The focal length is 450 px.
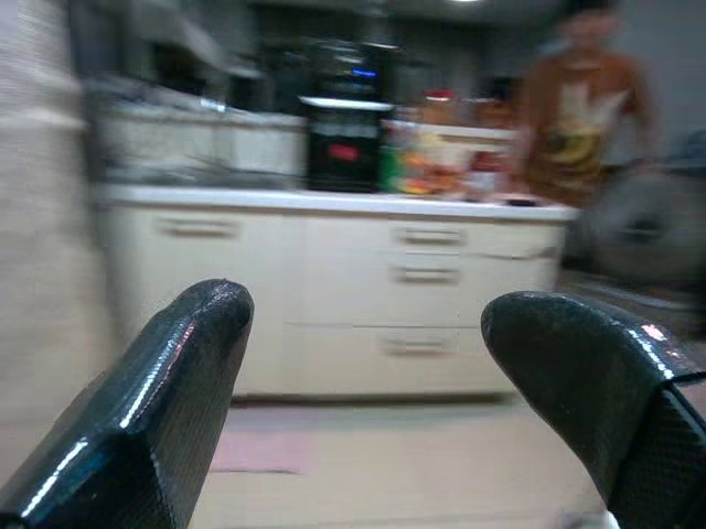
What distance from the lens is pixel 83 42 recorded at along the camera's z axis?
0.905 ft

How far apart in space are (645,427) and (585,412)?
0.046ft

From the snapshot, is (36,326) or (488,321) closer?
(488,321)

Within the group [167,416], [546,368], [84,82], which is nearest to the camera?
[167,416]

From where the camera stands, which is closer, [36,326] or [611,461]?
[611,461]

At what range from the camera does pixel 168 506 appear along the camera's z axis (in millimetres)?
64

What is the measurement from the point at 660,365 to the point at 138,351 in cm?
7.8

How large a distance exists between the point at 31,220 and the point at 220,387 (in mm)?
203

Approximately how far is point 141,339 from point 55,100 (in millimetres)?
244

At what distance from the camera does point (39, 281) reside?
0.757ft

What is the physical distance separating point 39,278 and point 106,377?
21.2 cm

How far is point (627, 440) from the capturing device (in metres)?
0.07

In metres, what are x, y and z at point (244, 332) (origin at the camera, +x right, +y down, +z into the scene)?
(-0.025, 0.015, 0.098)

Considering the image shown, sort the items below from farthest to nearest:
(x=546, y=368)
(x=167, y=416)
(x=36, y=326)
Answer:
(x=36, y=326), (x=546, y=368), (x=167, y=416)

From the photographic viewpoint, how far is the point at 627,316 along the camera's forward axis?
0.08m

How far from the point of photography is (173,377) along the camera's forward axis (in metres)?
0.07

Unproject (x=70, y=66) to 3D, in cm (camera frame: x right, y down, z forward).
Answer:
(-16.9, -11.6, 26.0)

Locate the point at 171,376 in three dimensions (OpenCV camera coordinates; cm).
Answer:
(-2.7, 1.7, 6.5)

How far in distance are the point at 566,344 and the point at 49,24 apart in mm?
297

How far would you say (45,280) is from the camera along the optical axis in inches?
9.36

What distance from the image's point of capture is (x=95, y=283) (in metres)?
0.29

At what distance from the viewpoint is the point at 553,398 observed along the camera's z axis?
8.6 centimetres

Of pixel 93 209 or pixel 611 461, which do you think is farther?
pixel 93 209
